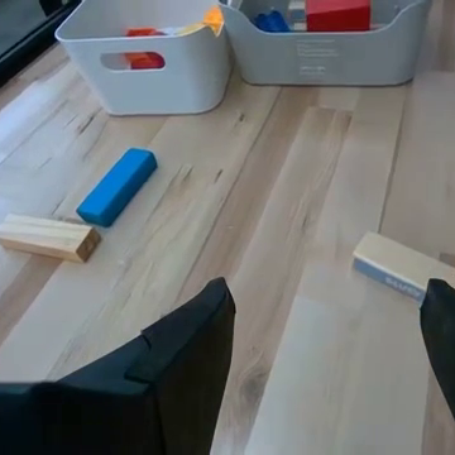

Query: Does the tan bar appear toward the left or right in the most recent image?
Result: right
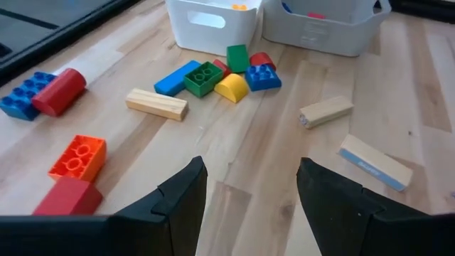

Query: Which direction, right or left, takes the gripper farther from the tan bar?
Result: right
